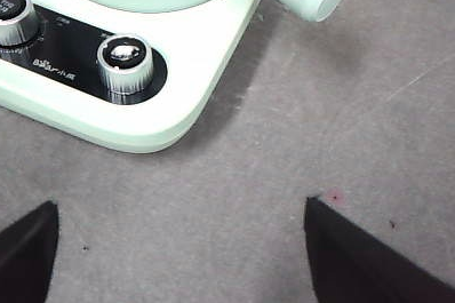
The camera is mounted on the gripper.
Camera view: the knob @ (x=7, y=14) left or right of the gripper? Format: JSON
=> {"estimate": "left"}
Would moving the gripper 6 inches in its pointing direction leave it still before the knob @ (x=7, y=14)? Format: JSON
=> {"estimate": true}
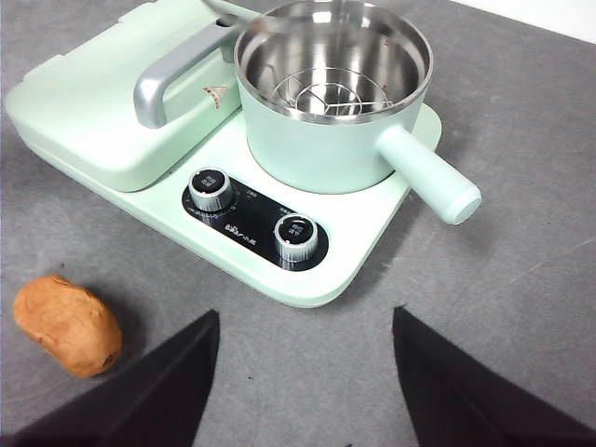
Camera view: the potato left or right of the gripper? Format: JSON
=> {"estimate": "left"}
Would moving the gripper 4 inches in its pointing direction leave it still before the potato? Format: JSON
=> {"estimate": true}
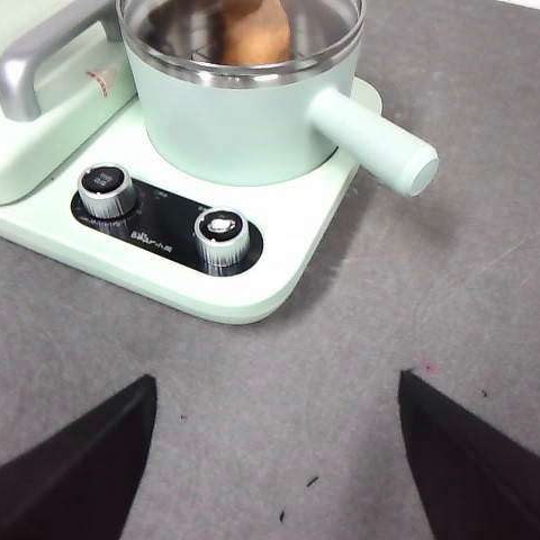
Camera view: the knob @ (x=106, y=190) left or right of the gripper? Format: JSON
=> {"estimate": "left"}
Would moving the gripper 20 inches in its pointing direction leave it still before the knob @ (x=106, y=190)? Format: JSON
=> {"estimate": false}
